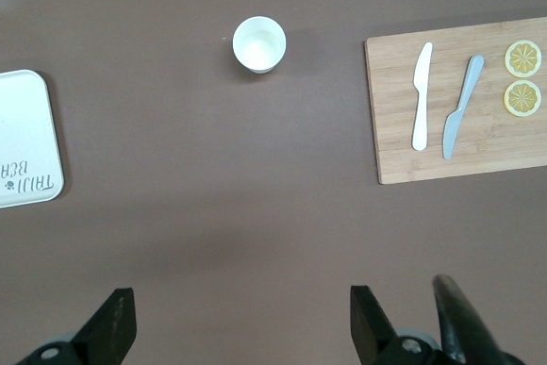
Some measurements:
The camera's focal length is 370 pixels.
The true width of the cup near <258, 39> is 83 millimeters.
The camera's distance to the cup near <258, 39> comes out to 584 millimeters.
